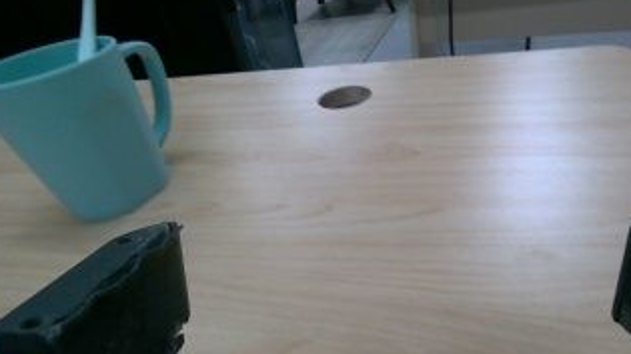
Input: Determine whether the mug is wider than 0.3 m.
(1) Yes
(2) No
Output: (2)
